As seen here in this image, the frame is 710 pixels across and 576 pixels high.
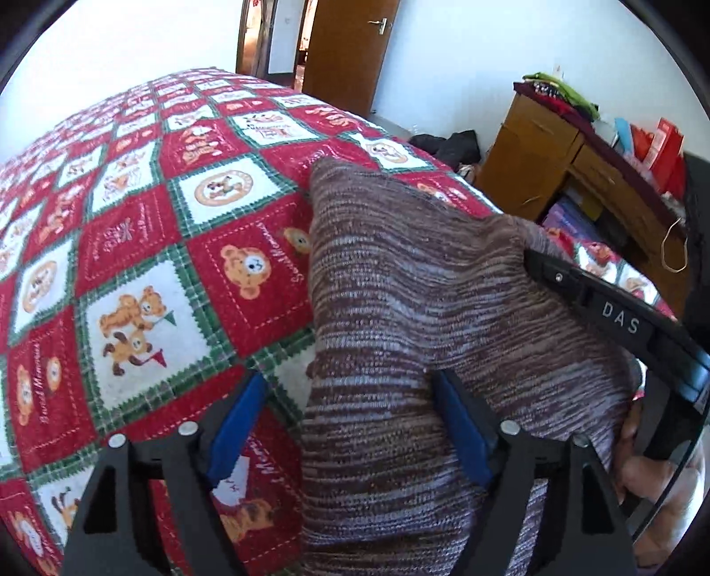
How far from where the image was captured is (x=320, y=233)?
120 millimetres

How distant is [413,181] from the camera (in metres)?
0.245

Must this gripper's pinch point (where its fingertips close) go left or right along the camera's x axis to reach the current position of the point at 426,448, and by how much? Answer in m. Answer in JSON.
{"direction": "right", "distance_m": 0.027}

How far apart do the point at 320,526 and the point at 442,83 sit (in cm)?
205.3

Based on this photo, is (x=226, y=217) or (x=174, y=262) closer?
(x=174, y=262)

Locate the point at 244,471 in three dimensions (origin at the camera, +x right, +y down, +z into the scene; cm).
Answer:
(-4.6, 7.5, 9.7)

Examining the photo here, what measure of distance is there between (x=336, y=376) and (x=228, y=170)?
218 millimetres

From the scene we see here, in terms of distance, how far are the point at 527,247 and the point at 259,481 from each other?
192mm

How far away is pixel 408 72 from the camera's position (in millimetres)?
1397

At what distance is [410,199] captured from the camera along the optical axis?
155 millimetres

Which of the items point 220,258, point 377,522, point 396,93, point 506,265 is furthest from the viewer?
point 396,93

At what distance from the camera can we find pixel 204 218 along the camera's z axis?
0.172 m

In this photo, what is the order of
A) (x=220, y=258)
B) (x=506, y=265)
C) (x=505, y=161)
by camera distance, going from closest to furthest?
(x=506, y=265)
(x=220, y=258)
(x=505, y=161)

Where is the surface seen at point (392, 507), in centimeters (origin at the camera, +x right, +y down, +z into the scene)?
(1.4, 6.5, 6.7)

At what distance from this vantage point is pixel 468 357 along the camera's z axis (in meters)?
0.111

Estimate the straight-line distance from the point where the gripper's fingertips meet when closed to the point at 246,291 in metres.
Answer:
0.071

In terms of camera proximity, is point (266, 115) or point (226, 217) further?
point (266, 115)

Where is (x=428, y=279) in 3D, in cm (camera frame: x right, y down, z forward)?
(3.8, -1.1, 12.5)

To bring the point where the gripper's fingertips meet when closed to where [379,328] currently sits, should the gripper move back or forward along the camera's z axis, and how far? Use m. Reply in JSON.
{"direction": "back", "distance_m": 0.034}

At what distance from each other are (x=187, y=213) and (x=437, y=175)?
255 mm

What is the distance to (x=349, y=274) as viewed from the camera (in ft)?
0.346

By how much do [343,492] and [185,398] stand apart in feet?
0.279

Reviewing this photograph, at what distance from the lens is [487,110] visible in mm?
1182

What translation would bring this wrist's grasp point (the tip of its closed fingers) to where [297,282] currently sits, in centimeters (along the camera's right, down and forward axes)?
(-2.8, -4.6, 2.3)

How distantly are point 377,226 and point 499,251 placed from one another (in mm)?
77

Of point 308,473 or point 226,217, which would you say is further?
point 226,217

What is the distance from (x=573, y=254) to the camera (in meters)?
0.206
